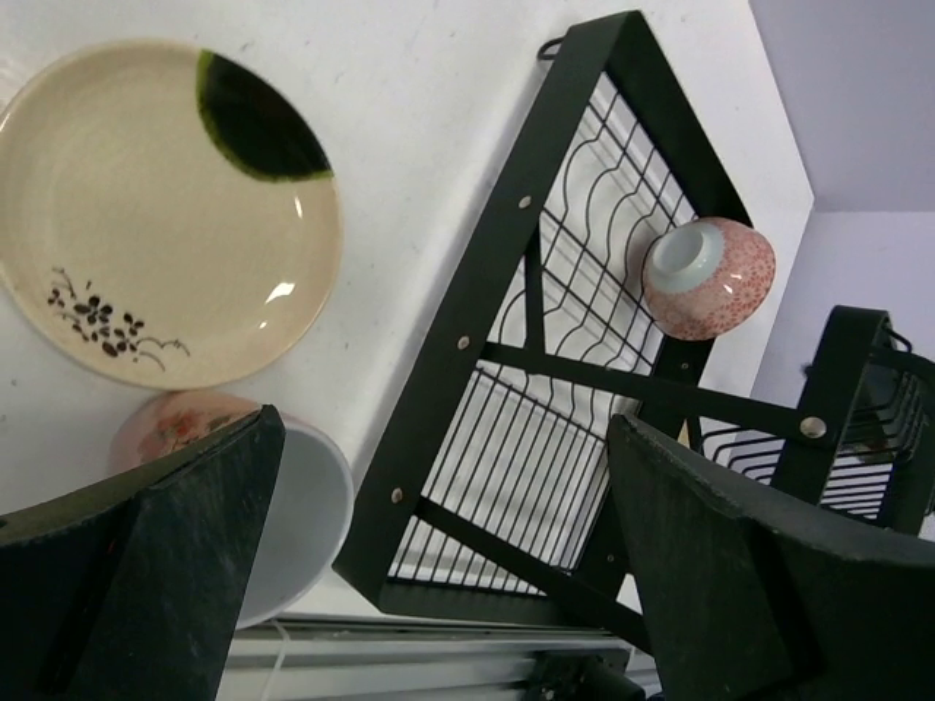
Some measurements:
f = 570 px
Is more or less of the cream plate at pixel [170, 218] found on the photo's right half than on its left half?
Answer:
Less
If a spotlight crossed the photo starting at the right edge, would it light the mug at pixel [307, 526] after or before lighting the centre?
Answer:
After
Hit the mug from its right side, as seen in the image: would it move toward the picture's middle?
Answer:
No
